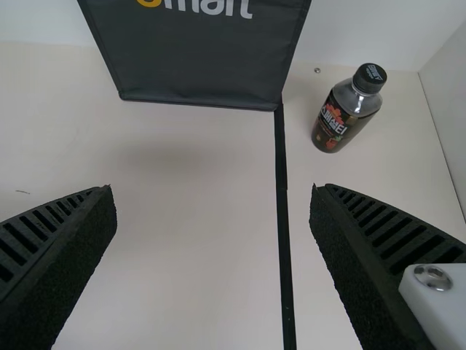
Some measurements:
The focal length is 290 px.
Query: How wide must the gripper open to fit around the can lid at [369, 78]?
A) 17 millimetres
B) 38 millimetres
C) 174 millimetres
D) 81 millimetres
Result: B
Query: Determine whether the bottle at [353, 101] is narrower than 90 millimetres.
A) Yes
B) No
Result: A
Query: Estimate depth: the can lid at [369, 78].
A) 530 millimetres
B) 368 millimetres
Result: B
